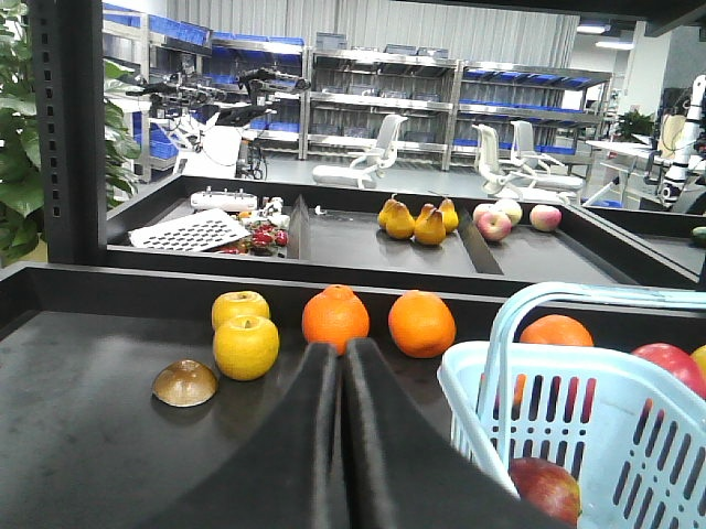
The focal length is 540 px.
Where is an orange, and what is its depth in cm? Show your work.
Position in the image: (420, 320)
Edge pixels: (395, 341), (447, 307)
Size in pixels = sqrt((447 - 395)^2 + (341 - 307)^2) = 62 px
Physical size: about 8.6 cm
Distance from the camera = focal length * physical size / size in pixels = 540 * 8.6 / 62 = 74.9 cm
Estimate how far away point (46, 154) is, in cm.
78.0
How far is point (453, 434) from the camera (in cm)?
47.2
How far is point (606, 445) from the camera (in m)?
0.498
